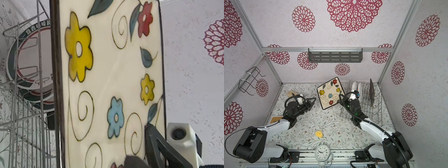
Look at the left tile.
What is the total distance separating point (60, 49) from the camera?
0.138 m

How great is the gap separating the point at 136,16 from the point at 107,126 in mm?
116

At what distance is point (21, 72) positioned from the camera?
0.456 m

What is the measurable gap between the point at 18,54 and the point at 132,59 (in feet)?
1.106

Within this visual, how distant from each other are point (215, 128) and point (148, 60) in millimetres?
597

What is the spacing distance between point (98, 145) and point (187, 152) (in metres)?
0.215

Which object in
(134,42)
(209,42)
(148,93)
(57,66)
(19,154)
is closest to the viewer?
(57,66)

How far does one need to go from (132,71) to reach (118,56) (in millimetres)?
33

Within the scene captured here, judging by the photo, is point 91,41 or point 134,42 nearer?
point 91,41

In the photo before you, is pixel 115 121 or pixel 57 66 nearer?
pixel 57 66

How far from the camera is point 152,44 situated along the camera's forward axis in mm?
290

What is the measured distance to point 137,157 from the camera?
10.0 cm

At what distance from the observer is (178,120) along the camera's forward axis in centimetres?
81.3

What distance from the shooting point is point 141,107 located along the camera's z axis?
270mm

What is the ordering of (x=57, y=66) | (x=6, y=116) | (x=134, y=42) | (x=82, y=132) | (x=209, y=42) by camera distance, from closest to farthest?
(x=57, y=66) < (x=82, y=132) < (x=134, y=42) < (x=6, y=116) < (x=209, y=42)

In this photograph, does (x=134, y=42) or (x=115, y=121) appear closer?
(x=115, y=121)

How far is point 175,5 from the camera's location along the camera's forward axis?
2.871 ft

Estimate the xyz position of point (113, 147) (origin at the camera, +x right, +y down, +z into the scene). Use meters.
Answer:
(-0.002, 0.052, 0.212)

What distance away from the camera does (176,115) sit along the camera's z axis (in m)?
0.816

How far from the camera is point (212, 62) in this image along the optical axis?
83.7 cm

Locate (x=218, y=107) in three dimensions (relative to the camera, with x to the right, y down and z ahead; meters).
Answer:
(0.302, 0.058, 0.814)

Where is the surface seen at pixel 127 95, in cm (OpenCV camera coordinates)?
(1.3, 1.0, 23.7)

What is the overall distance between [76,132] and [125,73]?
0.304 ft
